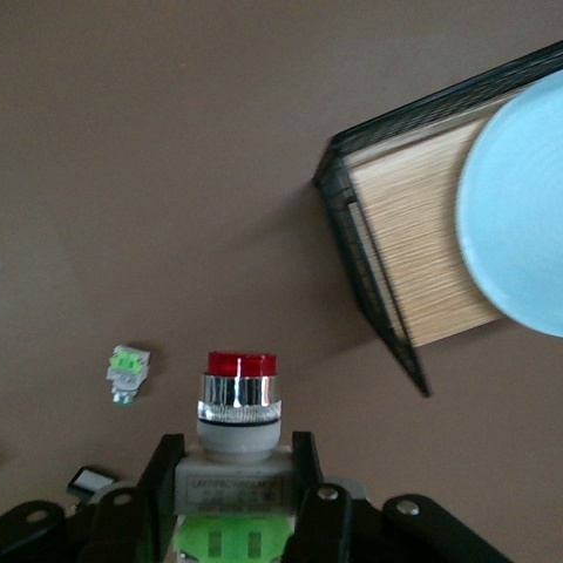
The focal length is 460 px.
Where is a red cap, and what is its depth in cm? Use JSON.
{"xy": [228, 364], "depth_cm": 15.1}
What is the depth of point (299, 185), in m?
0.488
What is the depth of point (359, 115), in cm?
47.3
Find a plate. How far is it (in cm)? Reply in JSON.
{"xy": [548, 199], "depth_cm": 31.3}
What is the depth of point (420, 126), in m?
0.314
